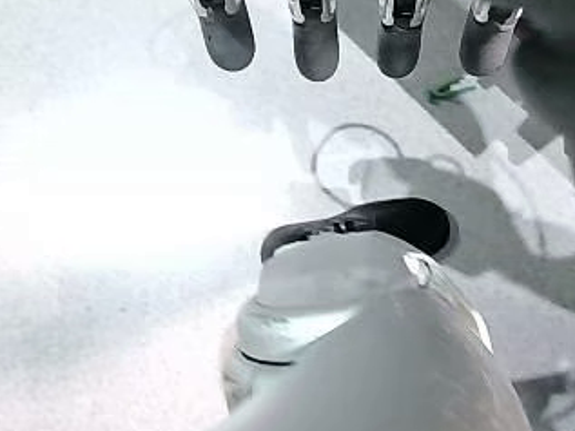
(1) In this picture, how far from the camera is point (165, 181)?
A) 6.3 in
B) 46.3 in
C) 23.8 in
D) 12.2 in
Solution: C
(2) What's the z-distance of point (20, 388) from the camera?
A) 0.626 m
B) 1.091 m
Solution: A
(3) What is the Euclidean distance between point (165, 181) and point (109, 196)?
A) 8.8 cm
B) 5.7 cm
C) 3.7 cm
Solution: B
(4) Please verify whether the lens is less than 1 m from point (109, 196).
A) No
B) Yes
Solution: B
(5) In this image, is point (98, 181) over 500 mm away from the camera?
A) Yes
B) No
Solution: A
